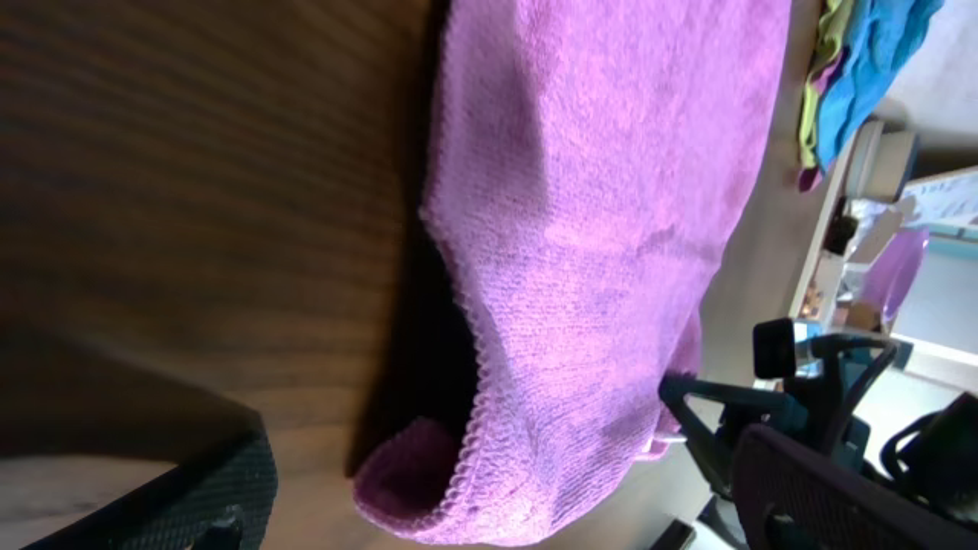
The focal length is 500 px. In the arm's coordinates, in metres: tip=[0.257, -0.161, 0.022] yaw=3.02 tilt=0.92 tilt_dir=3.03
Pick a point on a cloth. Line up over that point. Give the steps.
Cloth: at (605, 93)
Where the gripper would land: (475, 443)
Error right in the picture ≈ 0.100 m
Error up in the picture ≈ 0.057 m
Picture right, in the arm's axes = (cos(yaw), sin(yaw)) = (cos(3.02), sin(3.02)) = (-0.993, 0.121)
Picture up, in the arm's axes = (-sin(yaw), cos(yaw)) = (-0.121, -0.993)
Move = error right × picture right + error up × picture up = 0.100 × (-0.993, 0.121) + 0.057 × (-0.121, -0.993) = (-0.106, -0.045) m
Goal = tip + move = (0.257, -0.161) + (-0.106, -0.045) = (0.151, -0.206) m
Length of the move = √((-0.106)² + (-0.045)²) = 0.115 m
Lined up to begin with (within 0.02 m)? 0.115 ≥ 0.02, so no
